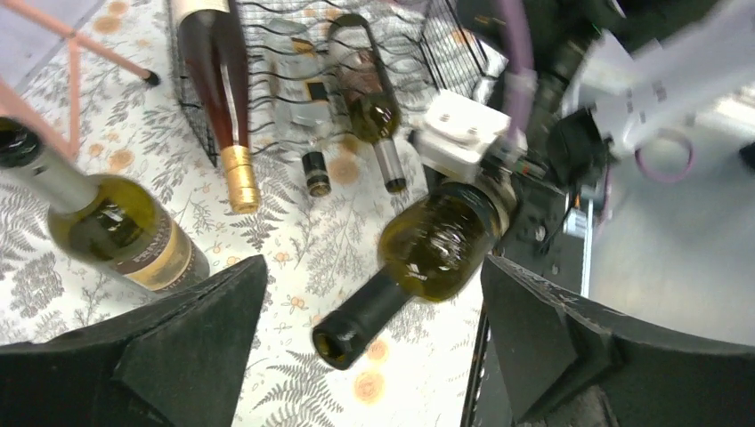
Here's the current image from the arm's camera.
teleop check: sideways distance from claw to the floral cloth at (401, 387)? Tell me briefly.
About 29 mm right, I think.
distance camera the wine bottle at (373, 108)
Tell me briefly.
Looks like 514 mm.
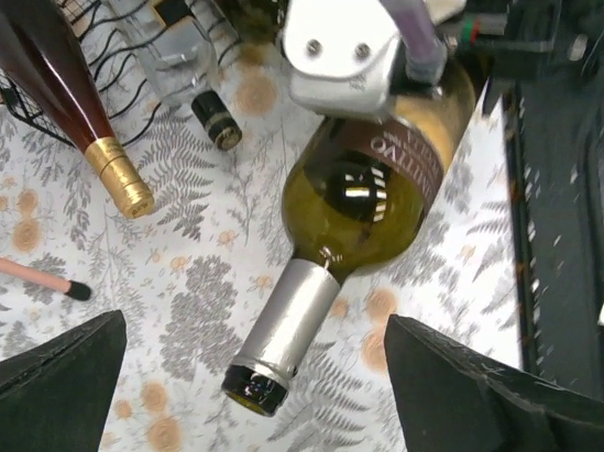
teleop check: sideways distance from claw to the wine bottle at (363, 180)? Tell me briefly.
About 50 mm right, I think.
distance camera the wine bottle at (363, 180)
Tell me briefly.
Looks like 221 mm.
